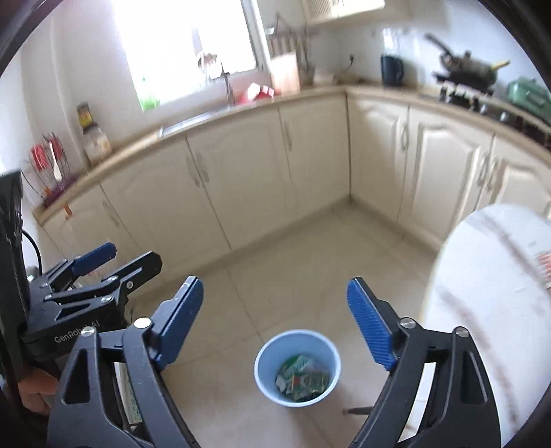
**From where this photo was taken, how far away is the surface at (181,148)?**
About 77.2 centimetres from the camera.

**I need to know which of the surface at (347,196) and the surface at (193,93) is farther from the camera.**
That's the surface at (347,196).

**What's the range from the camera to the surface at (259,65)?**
The camera is 127.5 centimetres from the surface at (259,65).

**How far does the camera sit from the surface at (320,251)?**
The camera is 112.6 centimetres from the surface at (320,251).

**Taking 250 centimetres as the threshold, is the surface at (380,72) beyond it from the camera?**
no

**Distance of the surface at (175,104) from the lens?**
Close to 108.3 centimetres.

